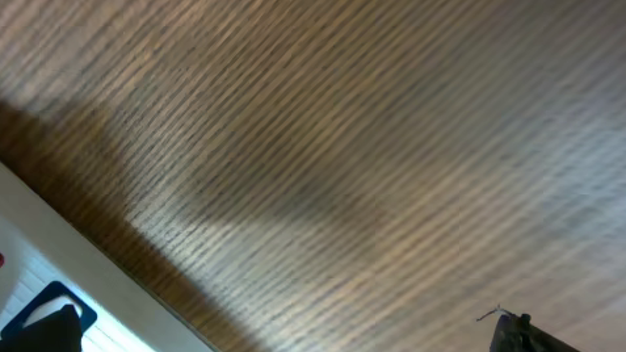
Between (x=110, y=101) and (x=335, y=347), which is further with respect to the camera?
(x=335, y=347)

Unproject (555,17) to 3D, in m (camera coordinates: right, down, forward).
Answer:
(0.060, -0.039, 0.108)

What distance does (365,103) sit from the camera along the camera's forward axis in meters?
0.11

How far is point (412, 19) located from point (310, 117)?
3.5 cm

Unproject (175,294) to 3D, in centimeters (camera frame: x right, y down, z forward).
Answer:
(-4.3, 3.7, 13.0)

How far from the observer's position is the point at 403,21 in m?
0.11

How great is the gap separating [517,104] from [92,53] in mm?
112

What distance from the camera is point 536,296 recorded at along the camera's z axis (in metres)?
0.13

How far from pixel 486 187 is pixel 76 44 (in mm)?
117

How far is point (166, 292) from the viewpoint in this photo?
0.426 ft

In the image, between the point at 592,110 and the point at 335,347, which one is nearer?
the point at 592,110

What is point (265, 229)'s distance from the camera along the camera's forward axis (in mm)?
124

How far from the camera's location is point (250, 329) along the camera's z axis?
13.4cm

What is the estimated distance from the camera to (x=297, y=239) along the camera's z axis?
0.12 metres

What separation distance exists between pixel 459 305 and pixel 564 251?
0.03m

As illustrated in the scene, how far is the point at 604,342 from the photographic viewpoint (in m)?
0.14

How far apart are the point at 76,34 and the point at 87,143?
0.03m

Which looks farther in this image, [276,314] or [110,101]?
[276,314]

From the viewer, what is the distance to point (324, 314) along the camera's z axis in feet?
0.43

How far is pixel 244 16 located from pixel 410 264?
0.274 feet

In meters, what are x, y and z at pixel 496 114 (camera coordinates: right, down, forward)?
(0.048, -0.016, 0.115)
